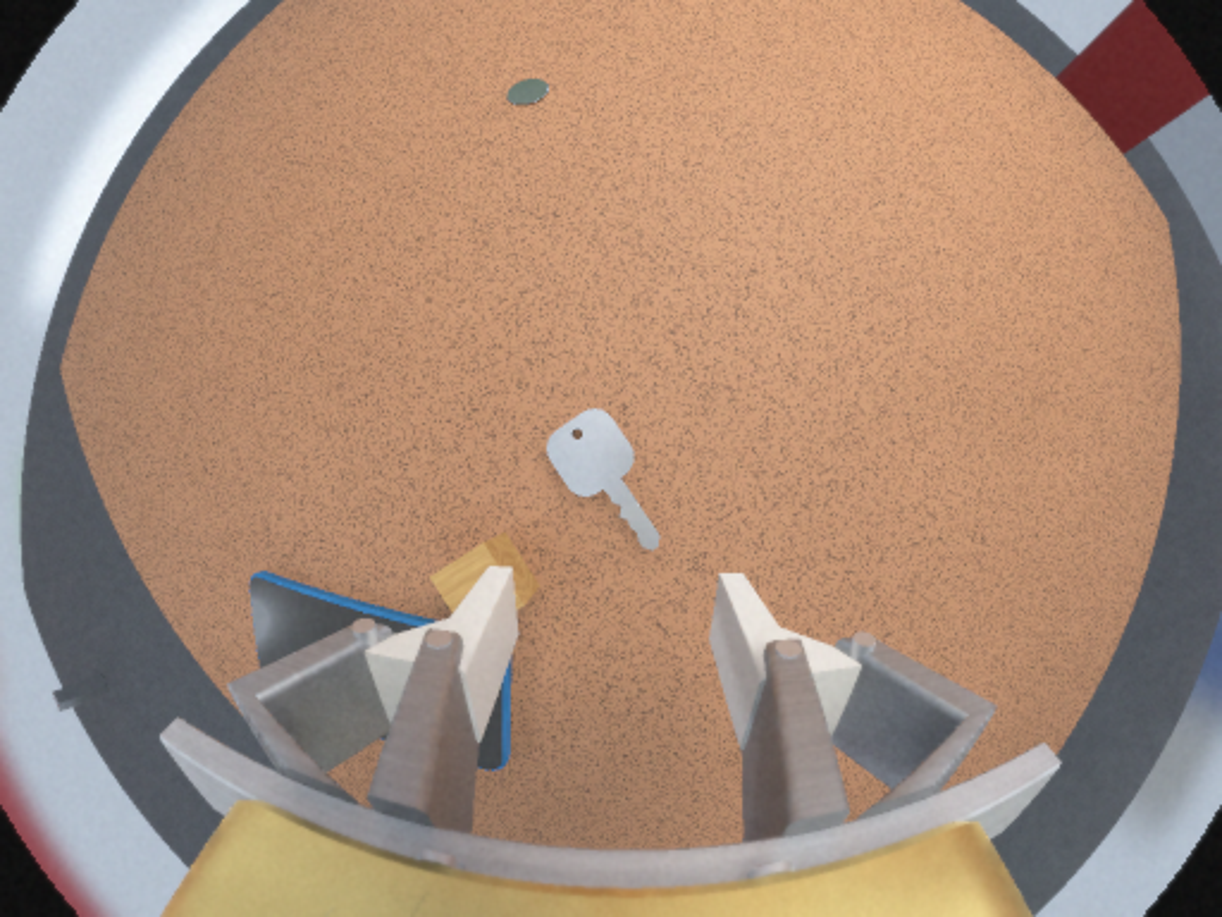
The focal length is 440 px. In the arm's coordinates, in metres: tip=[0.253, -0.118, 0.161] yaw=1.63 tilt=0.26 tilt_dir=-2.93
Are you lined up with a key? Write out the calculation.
Key: pixel (600, 466)
Spot straight below the gripper: (622, 554)
Error right in the image ≈ -0.009 m
Error up in the image ≈ 0.034 m
Image right, in the arm's axes = (cos(yaw), sin(yaw)) = (cos(1.63), sin(1.63)) = (-0.059, 0.998)
Image up, in the arm's axes = (-sin(yaw), cos(yaw)) = (-0.998, -0.059)
Move = error right × image right + error up × image up = -0.009 × (-0.059, 0.998) + 0.034 × (-0.998, -0.059) = (-0.033, -0.011) m
New position = tip + move = (0.253, -0.118) + (-0.033, -0.011) = (0.220, -0.129) m
Distance to move = √((-0.033)² + (-0.011)²) = 0.035 m
Lined up (within 0.02 m)? 0.035 ≥ 0.02, so no
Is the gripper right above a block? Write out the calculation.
Block: pixel (476, 564)
Spot straight below the gripper: (622, 554)
Error right in the image ≈ -0.048 m
Error up in the image ≈ -0.001 m
Image right, in the arm's axes = (cos(yaw), sin(yaw)) = (cos(1.63), sin(1.63)) = (-0.059, 0.998)
Image up, in the arm's axes = (-sin(yaw), cos(yaw)) = (-0.998, -0.059)
Move = error right × image right + error up × image up = -0.048 × (-0.059, 0.998) + (-0.001) × (-0.998, -0.059) = (0.004, -0.048) m
New position = tip + move = (0.253, -0.118) + (0.004, -0.048) = (0.257, -0.166) m
Distance to move = √(0.004² + (-0.048)²) = 0.048 m
Lined up (within 0.02 m)? 0.048 ≥ 0.02, so no
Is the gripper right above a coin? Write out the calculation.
Coin: pixel (528, 91)
Spot straight below the gripper: (622, 554)
Error right in the image ≈ -0.053 m
Error up in the image ≈ 0.222 m
Image right, in the arm's axes = (cos(yaw), sin(yaw)) = (cos(1.63), sin(1.63)) = (-0.059, 0.998)
Image up, in the arm's axes = (-sin(yaw), cos(yaw)) = (-0.998, -0.059)
Move = error right × image right + error up × image up = -0.053 × (-0.059, 0.998) + 0.222 × (-0.998, -0.059) = (-0.218, -0.066) m
New position = tip + move = (0.253, -0.118) + (-0.218, -0.066) = (0.035, -0.184) m
Distance to move = √((-0.218)² + (-0.066)²) = 0.228 m
Lined up (within 0.02 m)? 0.228 ≥ 0.02, so no
